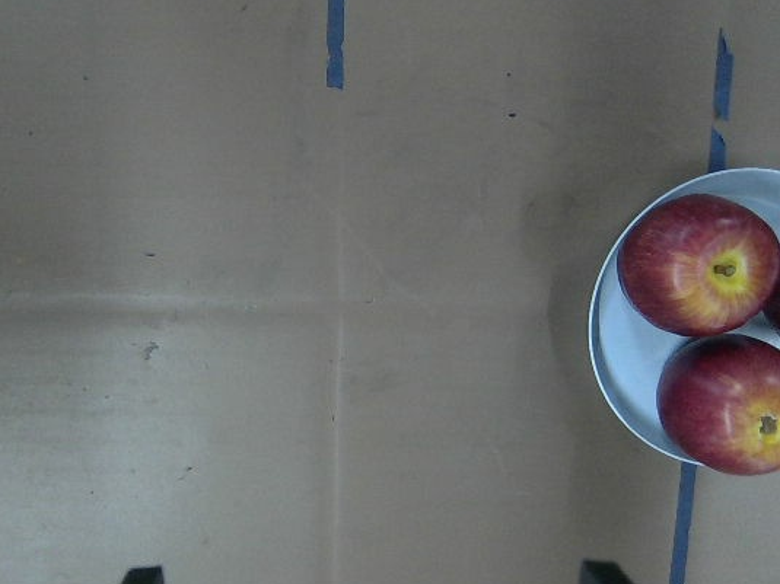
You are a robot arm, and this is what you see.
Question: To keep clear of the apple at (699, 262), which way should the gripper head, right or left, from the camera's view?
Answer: Left

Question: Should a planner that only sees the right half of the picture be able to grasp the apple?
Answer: Yes

